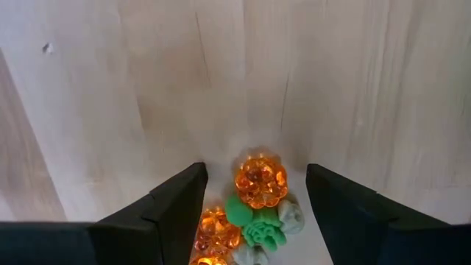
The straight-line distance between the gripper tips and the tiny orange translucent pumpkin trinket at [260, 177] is 0.6 cm.
